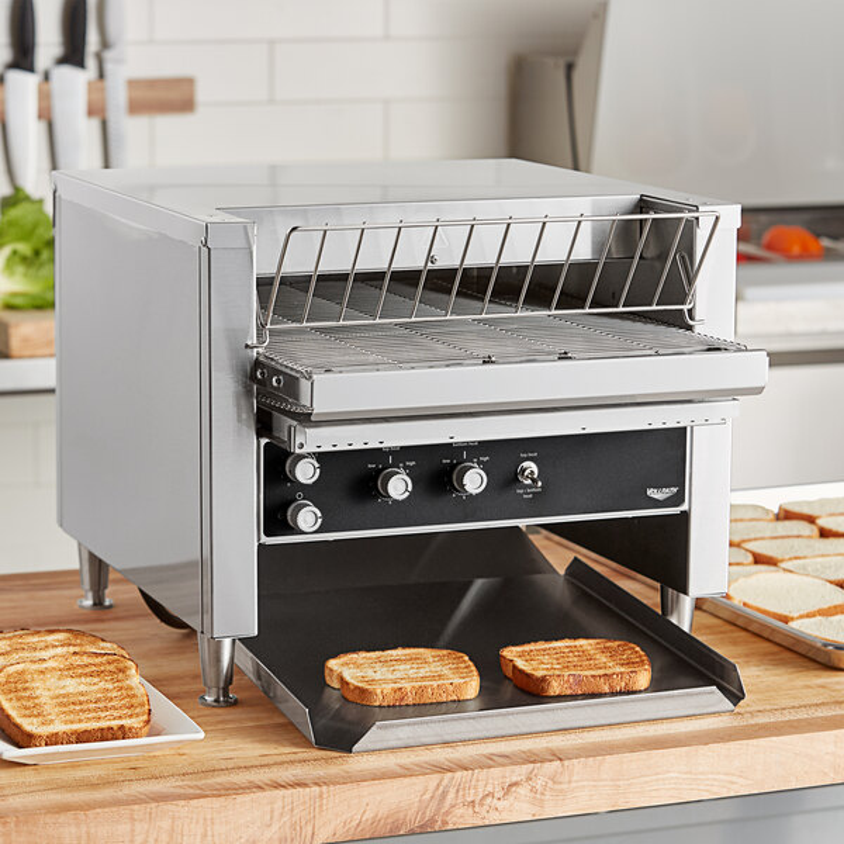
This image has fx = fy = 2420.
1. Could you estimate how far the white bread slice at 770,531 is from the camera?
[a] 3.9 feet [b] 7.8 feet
[b]
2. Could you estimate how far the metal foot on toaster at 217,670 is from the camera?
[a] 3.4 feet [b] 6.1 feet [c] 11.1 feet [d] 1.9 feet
[b]
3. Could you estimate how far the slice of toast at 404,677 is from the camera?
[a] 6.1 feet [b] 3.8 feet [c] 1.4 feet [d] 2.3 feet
[a]
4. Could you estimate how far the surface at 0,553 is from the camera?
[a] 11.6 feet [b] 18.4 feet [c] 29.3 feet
[a]
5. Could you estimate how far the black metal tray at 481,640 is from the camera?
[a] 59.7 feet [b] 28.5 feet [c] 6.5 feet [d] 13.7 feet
[c]
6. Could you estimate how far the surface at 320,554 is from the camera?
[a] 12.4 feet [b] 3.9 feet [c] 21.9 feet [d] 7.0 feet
[d]
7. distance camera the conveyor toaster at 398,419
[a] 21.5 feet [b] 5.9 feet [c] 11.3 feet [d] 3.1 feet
[b]
